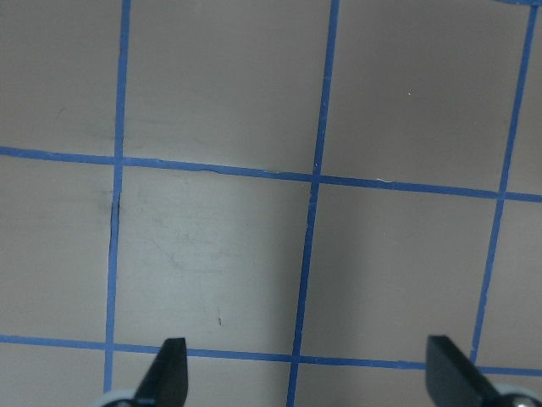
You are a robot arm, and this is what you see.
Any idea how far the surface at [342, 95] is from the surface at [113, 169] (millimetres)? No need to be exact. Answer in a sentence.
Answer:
The distance is about 290 mm.
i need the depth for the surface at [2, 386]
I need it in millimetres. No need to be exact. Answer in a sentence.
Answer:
I'd say 502 mm.
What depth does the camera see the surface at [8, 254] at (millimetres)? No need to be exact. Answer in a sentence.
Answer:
The surface at [8, 254] sits about 480 mm away.
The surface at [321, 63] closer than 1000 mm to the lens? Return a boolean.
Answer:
True
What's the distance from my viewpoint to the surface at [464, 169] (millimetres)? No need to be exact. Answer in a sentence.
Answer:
The camera is 492 mm from the surface at [464, 169].
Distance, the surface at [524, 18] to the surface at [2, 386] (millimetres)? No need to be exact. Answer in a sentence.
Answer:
I'd say 800 mm.
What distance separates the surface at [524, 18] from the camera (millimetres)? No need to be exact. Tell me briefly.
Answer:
Somewhere near 471 mm.
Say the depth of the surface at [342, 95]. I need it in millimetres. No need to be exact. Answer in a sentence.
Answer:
Its depth is about 474 mm.
